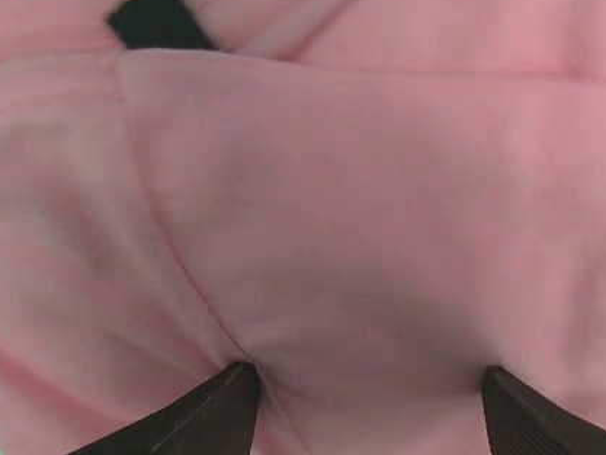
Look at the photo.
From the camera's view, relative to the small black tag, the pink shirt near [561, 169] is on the right.
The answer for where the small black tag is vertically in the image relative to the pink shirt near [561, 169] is up.
